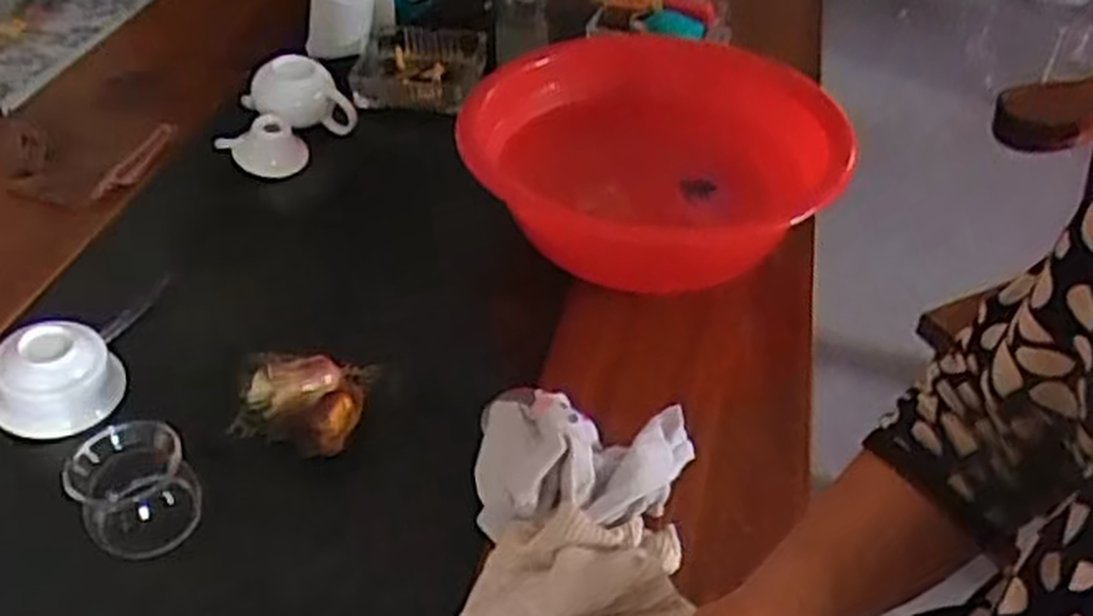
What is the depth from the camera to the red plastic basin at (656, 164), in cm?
79.5
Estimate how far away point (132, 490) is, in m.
0.547
